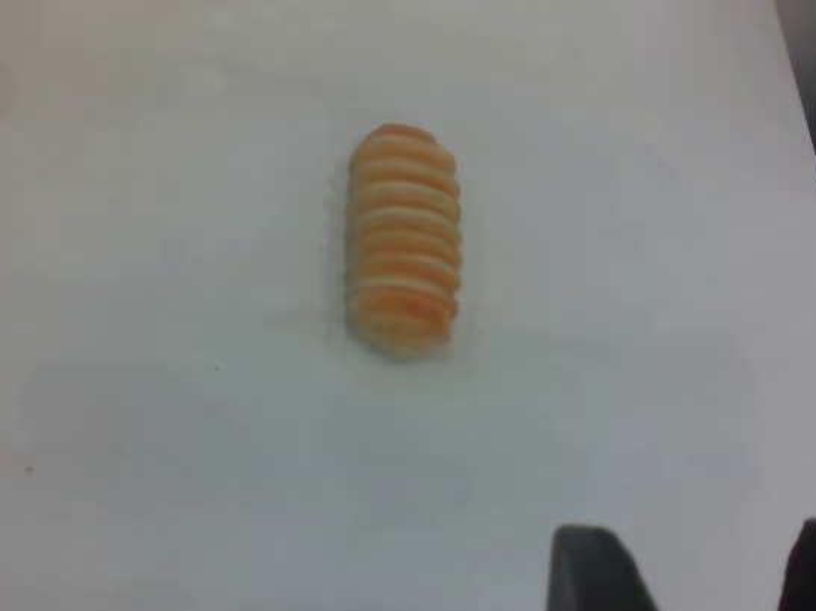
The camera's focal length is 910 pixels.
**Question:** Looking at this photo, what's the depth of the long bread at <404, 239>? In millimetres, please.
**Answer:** 479

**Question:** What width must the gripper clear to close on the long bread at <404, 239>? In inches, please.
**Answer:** 2.5

